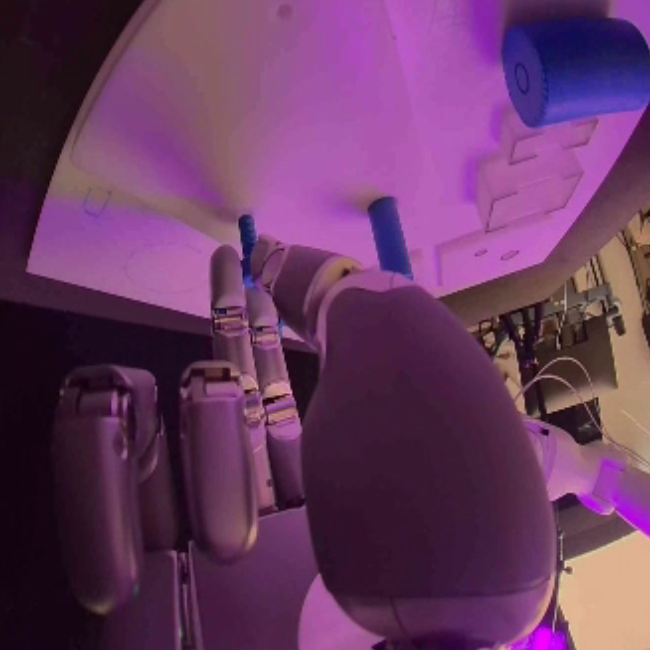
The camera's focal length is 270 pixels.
The spot at pixel column 201, row 185 is at a depth of 10.9 centimetres.
The z-distance from the camera to the upright blue peg at column 388, row 231 is 13.2 centimetres.
Measured from the camera, the spot at pixel column 486, row 299 is 44.2 centimetres away.
Checking the spot at pixel column 442, row 142 against the spot at pixel column 434, row 225, the one with less depth is the spot at pixel column 442, row 142.
Between the upright blue peg at column 388, row 231 and the spot at pixel column 201, row 185, the distance is 9.1 centimetres.
Between the spot at pixel column 376, row 112 and the spot at pixel column 112, row 265, the one that comes first in depth is the spot at pixel column 376, row 112.
The spot at pixel column 249, row 98 and the spot at pixel column 112, row 265 are 14.2 centimetres apart.
The spot at pixel column 249, row 98 appears at a camera distance of 8.2 centimetres.
